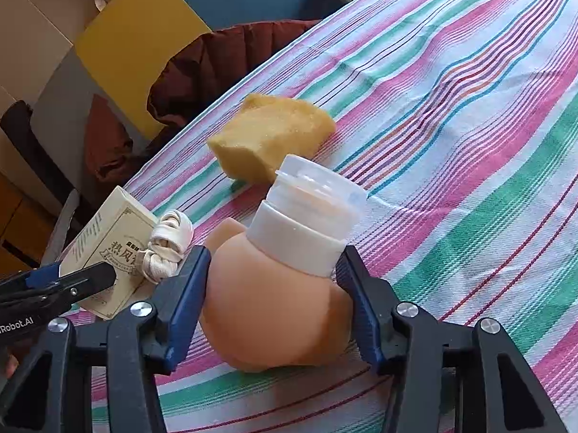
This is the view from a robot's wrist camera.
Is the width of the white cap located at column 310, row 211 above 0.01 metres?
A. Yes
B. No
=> A.
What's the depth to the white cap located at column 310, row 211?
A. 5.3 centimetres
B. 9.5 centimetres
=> B.
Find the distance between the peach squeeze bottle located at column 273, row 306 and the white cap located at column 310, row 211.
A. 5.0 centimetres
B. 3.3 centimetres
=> B.
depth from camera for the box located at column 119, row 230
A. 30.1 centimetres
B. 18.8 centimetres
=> B.
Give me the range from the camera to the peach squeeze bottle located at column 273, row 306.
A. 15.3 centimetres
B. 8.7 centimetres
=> B.
